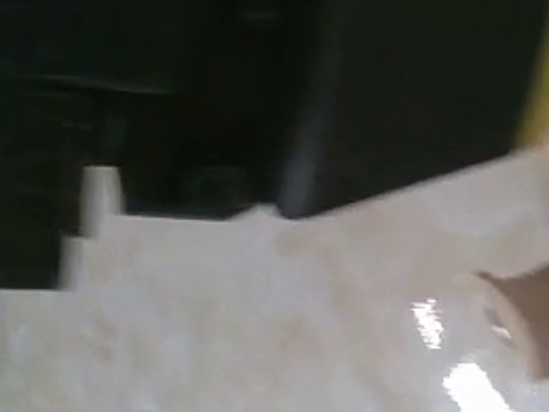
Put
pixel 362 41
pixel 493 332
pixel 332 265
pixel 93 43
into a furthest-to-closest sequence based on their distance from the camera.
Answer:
pixel 332 265, pixel 493 332, pixel 362 41, pixel 93 43

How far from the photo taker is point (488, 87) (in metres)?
0.112

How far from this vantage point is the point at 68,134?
83 millimetres

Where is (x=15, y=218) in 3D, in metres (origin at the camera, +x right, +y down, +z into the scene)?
(-0.025, 0.001, 0.084)

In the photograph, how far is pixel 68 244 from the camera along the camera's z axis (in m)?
0.087

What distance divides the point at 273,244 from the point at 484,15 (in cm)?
12.4

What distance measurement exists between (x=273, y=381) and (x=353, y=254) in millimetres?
43

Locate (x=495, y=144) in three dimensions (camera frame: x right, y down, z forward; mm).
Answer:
(32, -9, 117)

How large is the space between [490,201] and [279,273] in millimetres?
64

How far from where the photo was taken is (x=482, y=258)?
183 mm

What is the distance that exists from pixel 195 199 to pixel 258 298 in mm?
117

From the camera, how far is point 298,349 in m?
0.217

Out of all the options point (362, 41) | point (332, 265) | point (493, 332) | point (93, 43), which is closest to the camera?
point (93, 43)

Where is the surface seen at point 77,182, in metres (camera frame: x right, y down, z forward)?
(-0.019, -0.002, 0.085)

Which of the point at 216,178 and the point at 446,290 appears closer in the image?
the point at 216,178

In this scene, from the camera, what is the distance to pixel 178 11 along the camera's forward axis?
0.082m

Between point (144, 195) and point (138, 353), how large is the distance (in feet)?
0.507

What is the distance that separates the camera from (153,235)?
25.4 centimetres

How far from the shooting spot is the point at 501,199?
0.180 metres

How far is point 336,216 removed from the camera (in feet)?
0.688

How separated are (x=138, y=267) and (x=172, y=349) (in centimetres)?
2.8

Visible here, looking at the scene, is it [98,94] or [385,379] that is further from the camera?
[385,379]

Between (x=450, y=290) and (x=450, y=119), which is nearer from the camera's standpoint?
(x=450, y=119)
